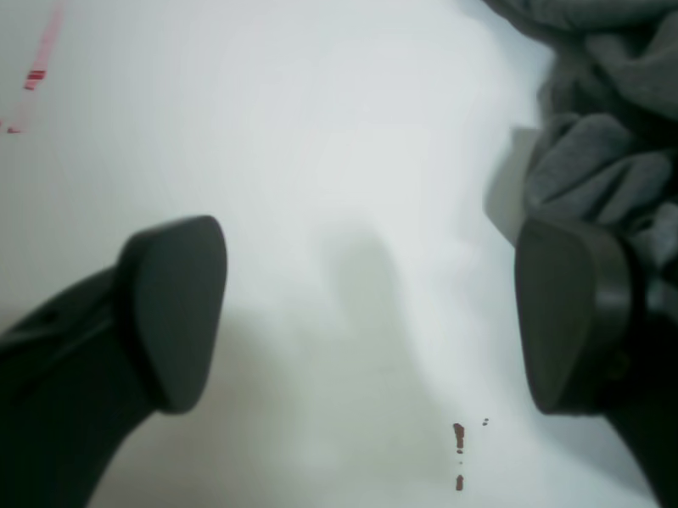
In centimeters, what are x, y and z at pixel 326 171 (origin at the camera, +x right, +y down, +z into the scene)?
(-0.5, -3.9, 22.6)

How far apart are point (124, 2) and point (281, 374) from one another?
26.4cm

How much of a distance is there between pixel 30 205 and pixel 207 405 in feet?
0.479

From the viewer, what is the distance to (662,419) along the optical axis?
6.6cm

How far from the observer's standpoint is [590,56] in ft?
0.721

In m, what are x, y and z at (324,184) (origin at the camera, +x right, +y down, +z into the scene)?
(-0.006, -0.033, 0.222)

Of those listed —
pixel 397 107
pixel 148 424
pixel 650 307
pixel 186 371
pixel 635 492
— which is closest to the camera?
pixel 650 307

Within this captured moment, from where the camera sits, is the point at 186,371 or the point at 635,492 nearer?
the point at 186,371

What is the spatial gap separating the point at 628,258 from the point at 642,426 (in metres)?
0.028

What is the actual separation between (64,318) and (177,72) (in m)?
0.233

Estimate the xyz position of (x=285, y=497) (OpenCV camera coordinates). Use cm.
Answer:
(-1.9, 8.9, 16.6)

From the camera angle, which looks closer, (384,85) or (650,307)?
(650,307)

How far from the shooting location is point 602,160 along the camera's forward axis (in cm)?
18.2

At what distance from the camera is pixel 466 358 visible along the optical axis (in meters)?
0.175

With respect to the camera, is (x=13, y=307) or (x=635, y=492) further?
(x=13, y=307)

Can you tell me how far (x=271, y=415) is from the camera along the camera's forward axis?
0.590 ft

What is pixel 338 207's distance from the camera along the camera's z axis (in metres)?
0.216

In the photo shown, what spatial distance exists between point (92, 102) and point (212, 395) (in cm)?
18.6

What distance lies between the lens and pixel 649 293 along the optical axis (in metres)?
0.067

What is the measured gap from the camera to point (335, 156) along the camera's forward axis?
0.229 meters

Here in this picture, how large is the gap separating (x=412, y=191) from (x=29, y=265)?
184mm

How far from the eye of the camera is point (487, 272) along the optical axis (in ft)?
0.618

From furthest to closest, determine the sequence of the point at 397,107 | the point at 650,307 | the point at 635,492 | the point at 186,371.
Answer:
the point at 397,107
the point at 635,492
the point at 186,371
the point at 650,307
